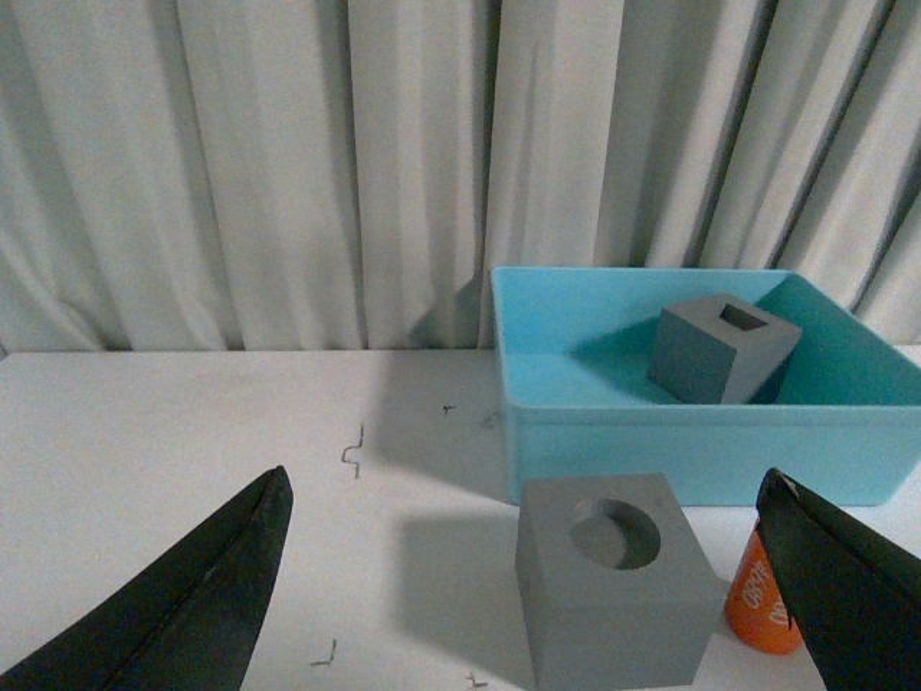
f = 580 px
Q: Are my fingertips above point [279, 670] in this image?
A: Yes.
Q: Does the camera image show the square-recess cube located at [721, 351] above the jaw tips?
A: Yes.
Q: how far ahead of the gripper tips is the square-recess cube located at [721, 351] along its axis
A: The square-recess cube located at [721, 351]: 0.35 meters.
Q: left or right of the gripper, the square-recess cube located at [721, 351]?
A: Right.
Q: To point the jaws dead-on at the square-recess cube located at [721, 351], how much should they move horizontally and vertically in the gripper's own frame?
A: Shift 0.22 meters right and 0.18 meters down.
